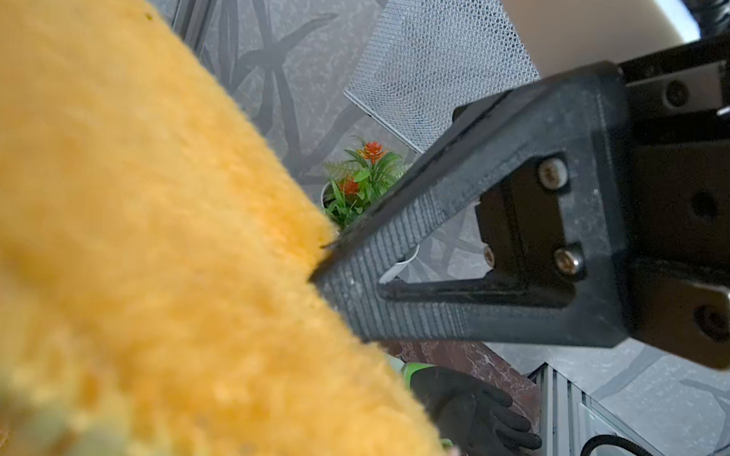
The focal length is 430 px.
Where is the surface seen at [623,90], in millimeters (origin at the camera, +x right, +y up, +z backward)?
(63, 31, -98)

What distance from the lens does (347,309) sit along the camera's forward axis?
9.7 cm

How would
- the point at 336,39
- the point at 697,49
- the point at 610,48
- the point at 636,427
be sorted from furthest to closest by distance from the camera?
the point at 636,427 → the point at 336,39 → the point at 610,48 → the point at 697,49

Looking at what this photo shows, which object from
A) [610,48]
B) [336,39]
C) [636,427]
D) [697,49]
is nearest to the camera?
[697,49]

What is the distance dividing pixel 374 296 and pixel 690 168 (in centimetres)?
7.6

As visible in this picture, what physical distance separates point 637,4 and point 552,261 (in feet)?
0.209

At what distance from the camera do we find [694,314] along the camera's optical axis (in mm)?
92

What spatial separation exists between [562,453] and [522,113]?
60.8 cm

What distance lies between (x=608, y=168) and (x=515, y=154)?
1.00 inches

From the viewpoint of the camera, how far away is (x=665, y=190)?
0.316ft

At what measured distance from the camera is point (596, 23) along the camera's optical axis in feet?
0.359

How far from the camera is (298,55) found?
2.097ft

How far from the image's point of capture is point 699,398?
0.609 metres

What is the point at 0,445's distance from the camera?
1.039ft

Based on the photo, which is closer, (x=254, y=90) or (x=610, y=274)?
(x=610, y=274)

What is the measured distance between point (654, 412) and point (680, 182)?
738mm

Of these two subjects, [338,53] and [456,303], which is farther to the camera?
[338,53]

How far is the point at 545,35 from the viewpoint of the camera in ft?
0.397

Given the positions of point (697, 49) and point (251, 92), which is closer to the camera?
point (697, 49)

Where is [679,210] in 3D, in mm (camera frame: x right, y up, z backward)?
(75, 4, -95)

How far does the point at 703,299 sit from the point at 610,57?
63 millimetres

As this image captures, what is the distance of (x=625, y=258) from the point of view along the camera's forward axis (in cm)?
10.5

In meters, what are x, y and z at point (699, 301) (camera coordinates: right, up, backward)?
(0.075, -0.016, -0.090)
